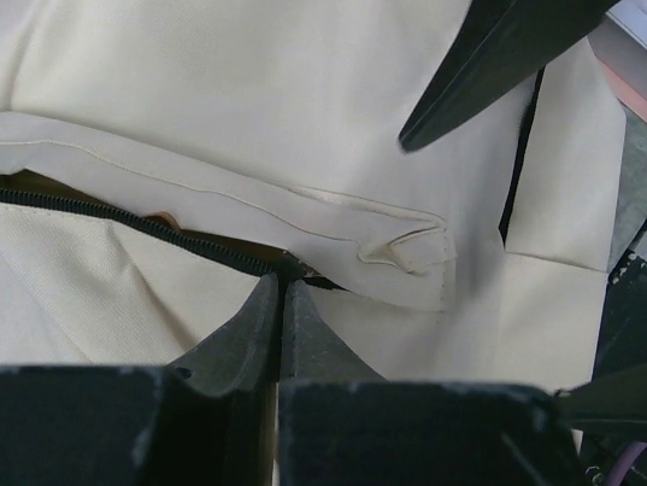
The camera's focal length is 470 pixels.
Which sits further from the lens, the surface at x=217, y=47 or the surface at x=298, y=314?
The surface at x=217, y=47
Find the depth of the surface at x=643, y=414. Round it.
4 inches
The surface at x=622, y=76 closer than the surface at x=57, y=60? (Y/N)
N
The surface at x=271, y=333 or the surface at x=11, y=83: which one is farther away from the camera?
The surface at x=11, y=83
